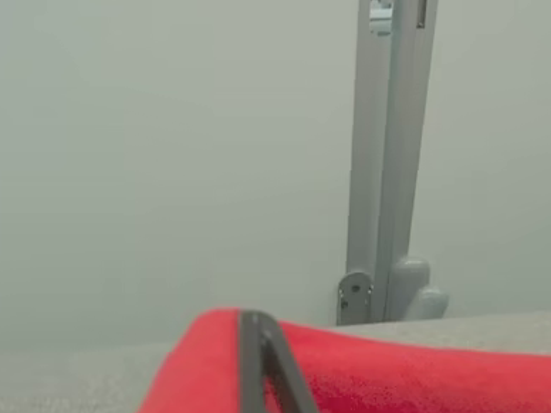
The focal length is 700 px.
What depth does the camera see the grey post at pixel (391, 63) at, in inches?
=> about 24.8 in
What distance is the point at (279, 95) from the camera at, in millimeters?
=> about 620 mm
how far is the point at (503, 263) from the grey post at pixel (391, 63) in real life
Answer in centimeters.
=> about 25.8 cm
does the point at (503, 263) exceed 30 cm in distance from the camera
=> yes
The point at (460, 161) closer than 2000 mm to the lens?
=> yes
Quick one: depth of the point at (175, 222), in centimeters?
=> about 64.5 cm
